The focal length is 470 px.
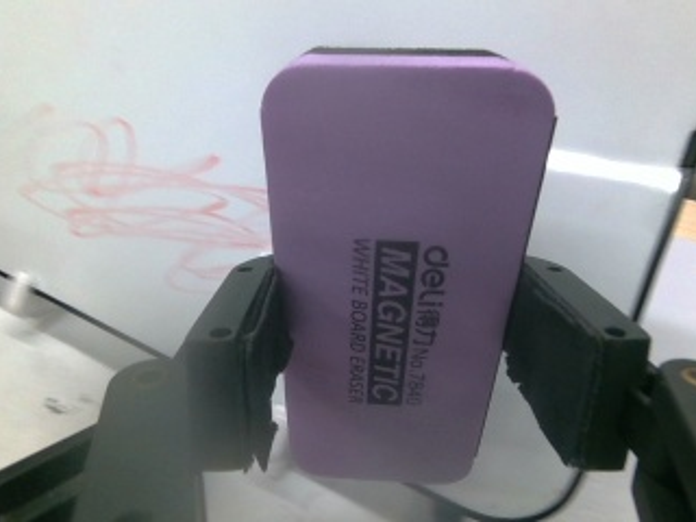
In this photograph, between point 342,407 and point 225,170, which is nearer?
point 342,407

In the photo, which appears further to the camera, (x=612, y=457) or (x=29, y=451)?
(x=29, y=451)

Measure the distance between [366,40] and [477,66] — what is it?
0.438 ft

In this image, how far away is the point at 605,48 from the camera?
6.34 inches

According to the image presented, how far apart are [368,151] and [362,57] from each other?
0.015 metres

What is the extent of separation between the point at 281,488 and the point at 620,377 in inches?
6.61

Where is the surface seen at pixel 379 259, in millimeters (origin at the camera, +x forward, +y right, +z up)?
(87, 6, 0)

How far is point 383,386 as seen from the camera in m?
0.100

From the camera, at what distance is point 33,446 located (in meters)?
0.215

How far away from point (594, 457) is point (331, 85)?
0.240 feet

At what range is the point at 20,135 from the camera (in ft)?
0.866

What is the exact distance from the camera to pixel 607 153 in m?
0.159

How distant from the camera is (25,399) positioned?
9.18 inches

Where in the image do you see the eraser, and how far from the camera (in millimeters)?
(403, 262), 87 millimeters

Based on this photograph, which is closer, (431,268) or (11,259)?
(431,268)

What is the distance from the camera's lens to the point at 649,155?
15.5 cm

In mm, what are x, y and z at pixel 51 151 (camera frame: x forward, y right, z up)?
(254, -160, 59)

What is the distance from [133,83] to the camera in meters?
0.235
